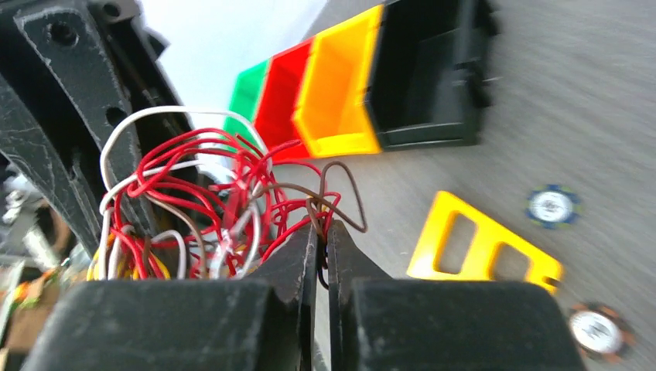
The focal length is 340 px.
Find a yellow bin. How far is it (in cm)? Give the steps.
Location: (331, 117)
Edges: (336, 156), (339, 24)
Span in pixels = √((339 − 336)² + (156 − 24)²) = 132 px
Physical span ≈ 18.5 cm
Distance from the camera = focal length × physical span ÷ span in pixels = 340 × 18.5 ÷ 132 = 47.7 cm
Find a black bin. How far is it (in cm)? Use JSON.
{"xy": [427, 100], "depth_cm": 41.7}
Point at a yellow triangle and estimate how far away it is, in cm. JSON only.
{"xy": [493, 236], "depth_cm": 30.4}
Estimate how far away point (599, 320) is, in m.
0.246
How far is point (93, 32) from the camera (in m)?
0.121
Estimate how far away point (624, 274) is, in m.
0.246
